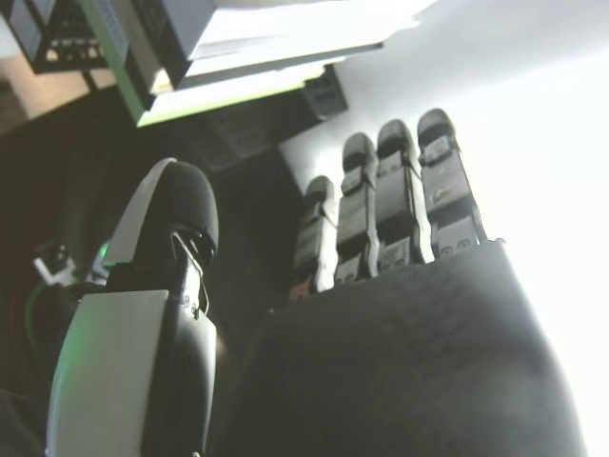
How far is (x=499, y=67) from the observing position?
1.129 ft

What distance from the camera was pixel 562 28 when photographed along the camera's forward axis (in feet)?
0.965

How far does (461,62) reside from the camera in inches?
14.41

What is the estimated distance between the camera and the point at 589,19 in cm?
27.9
